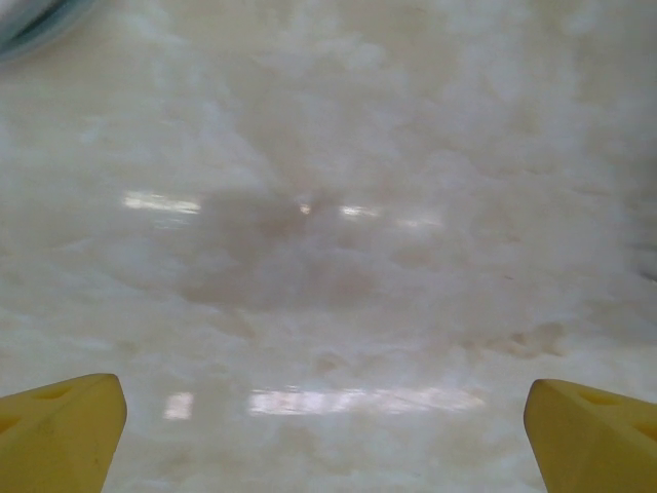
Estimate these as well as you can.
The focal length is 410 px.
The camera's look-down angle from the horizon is 76 deg.
